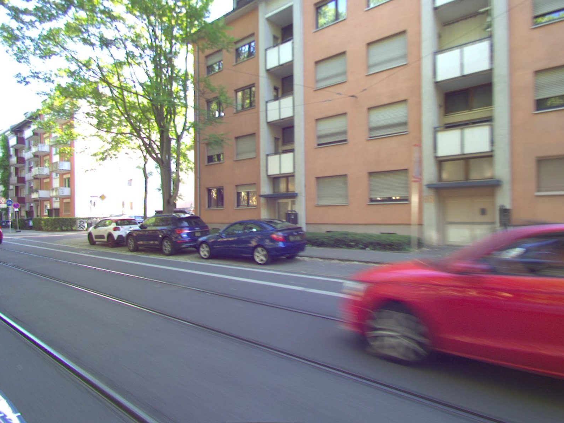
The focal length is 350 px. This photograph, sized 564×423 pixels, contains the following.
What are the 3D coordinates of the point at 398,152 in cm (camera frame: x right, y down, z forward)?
(494, -244, 1523)

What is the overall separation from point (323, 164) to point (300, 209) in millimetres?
2469

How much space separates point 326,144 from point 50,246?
1688cm

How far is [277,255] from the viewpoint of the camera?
1061 cm

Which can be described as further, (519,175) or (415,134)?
(415,134)

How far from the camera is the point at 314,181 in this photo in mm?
17867

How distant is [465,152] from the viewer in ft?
44.2

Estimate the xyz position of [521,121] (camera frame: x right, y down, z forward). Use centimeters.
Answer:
(826, -302, 1261)

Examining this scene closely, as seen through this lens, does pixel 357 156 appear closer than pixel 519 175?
No

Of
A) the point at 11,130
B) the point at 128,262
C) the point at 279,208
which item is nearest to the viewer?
the point at 128,262

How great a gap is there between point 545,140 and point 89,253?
1800 centimetres

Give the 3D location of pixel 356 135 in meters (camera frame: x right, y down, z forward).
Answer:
(3.45, -3.42, 16.45)

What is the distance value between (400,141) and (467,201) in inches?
137

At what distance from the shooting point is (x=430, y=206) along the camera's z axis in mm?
14217

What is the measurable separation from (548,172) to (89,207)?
34054 millimetres

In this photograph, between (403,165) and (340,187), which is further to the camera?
(340,187)

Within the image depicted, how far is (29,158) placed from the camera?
44.4 m

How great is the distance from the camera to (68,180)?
40235 millimetres

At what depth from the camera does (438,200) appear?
14.3 m

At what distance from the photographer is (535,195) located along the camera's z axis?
40.6 feet

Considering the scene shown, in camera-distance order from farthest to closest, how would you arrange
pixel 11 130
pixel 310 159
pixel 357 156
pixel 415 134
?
1. pixel 11 130
2. pixel 310 159
3. pixel 357 156
4. pixel 415 134

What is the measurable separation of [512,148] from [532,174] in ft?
3.55

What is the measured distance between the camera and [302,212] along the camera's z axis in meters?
18.1
